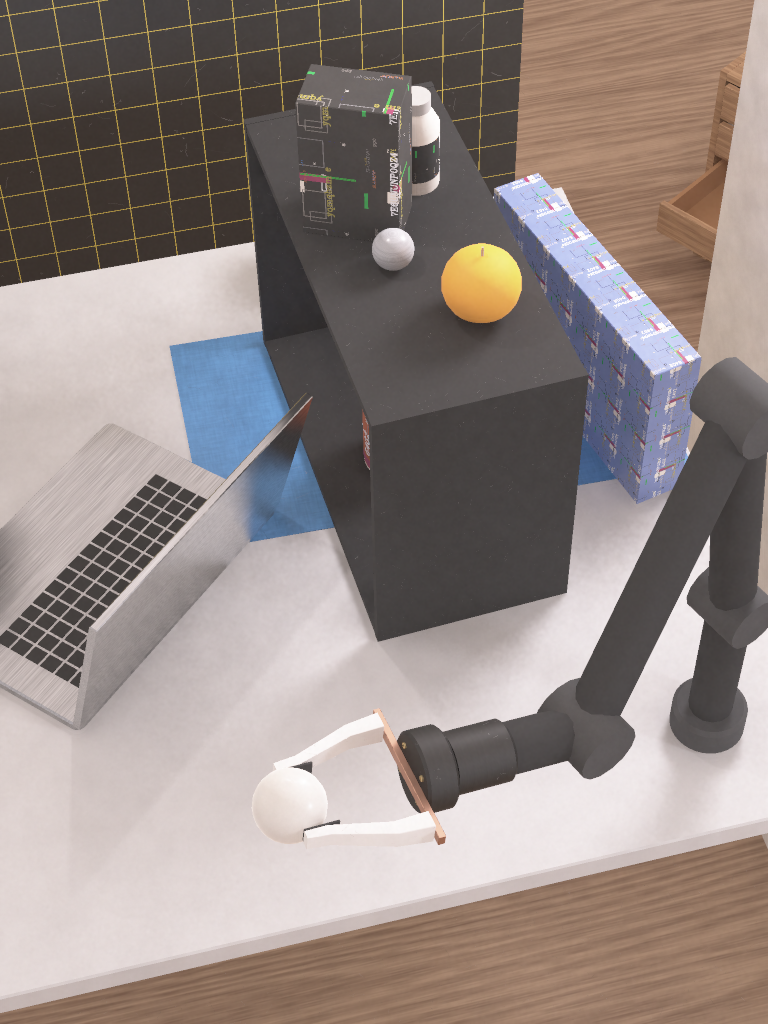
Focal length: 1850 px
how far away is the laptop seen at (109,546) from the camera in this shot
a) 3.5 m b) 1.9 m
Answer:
b
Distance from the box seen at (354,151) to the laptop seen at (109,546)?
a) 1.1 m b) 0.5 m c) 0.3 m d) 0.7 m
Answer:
b
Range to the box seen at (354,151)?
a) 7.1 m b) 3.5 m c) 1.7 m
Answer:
c
